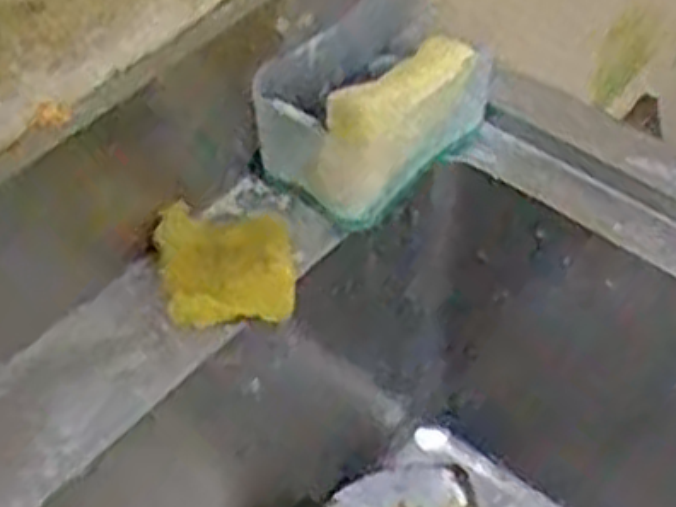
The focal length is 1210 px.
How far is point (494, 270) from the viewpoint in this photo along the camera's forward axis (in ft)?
2.666

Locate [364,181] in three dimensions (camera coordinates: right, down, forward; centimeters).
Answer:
(1.5, -4.0, 68.6)

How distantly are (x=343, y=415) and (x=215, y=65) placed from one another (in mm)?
334

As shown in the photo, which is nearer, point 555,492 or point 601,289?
point 601,289

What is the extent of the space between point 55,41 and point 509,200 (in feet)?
0.998

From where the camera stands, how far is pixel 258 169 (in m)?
0.743

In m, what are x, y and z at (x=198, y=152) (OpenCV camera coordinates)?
(-0.086, -0.062, 0.753)

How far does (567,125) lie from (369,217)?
5.74 inches

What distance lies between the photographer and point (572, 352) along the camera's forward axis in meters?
0.814

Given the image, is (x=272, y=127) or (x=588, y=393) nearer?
(x=272, y=127)

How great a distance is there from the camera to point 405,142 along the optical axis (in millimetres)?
705

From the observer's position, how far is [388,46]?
80.4cm

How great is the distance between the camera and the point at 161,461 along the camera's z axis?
34.51 inches

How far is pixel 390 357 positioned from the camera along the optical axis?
929 mm

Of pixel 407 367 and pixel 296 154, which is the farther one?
pixel 407 367

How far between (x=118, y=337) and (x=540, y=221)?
0.877 ft

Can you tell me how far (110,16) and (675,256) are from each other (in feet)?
1.142

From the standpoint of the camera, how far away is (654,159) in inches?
28.75

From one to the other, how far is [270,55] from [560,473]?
39.6 cm

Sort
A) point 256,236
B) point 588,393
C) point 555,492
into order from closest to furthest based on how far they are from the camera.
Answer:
1. point 256,236
2. point 588,393
3. point 555,492

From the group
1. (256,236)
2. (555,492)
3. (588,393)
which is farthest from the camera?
(555,492)

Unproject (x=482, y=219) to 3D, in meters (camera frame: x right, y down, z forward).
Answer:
(0.094, -0.022, 0.786)

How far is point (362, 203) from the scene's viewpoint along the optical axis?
696mm
